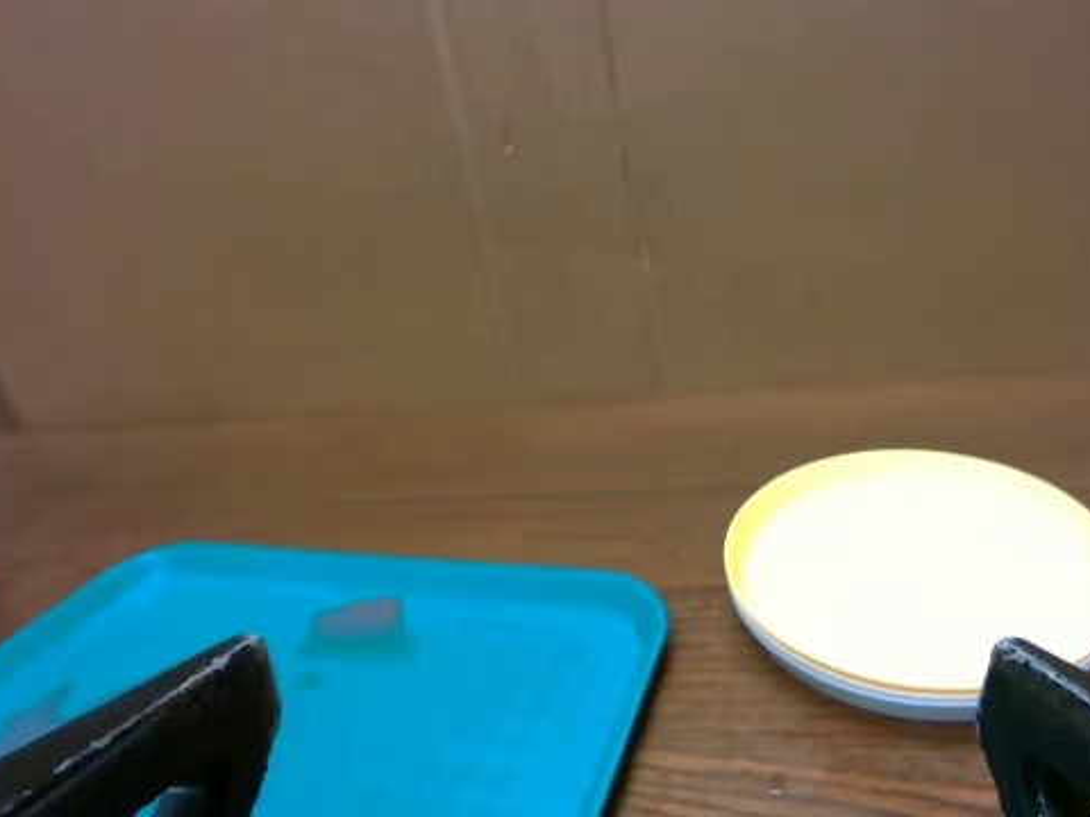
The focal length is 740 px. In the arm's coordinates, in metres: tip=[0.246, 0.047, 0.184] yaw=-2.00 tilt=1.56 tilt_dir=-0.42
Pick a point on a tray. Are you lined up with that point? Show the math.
Tray: at (359, 679)
Going straight down, the gripper lands: below the image
Offset right in the image ≈ -0.179 m
Offset up in the image ≈ 0.216 m
Image right, in the arm's axes = (cos(yaw), sin(yaw)) = (cos(-2.00), sin(-2.00)) = (-0.416, -0.909)
Image up, in the arm's axes = (-sin(yaw), cos(yaw)) = (0.909, -0.416)
Move = offset right × image right + offset up × image up = -0.179 × (-0.416, -0.909) + 0.216 × (0.909, -0.416) = (0.271, 0.073) m
New position = tip + move = (0.246, 0.047) + (0.271, 0.073) = (0.517, 0.120) m
Distance to move = √(0.271² + 0.073²) = 0.281 m
Lined up (within 0.02 m)? 0.281 ≥ 0.02, so no
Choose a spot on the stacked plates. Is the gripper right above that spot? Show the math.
Stacked plates: at (929, 566)
Going straight down, the gripper lands: below the image
Offset right in the image ≈ 0.125 m
Offset up in the image ≈ 0.241 m
Image right, in the arm's axes = (cos(yaw), sin(yaw)) = (cos(-2.00), sin(-2.00)) = (-0.416, -0.909)
Image up, in the arm's axes = (-sin(yaw), cos(yaw)) = (0.909, -0.416)
Move = offset right × image right + offset up × image up = 0.125 × (-0.416, -0.909) + 0.241 × (0.909, -0.416) = (0.167, -0.214) m
New position = tip + move = (0.246, 0.047) + (0.167, -0.214) = (0.413, -0.167) m
Distance to move = √(0.167² + (-0.214)²) = 0.271 m
Lined up (within 0.02 m)? 0.271 ≥ 0.02, so no
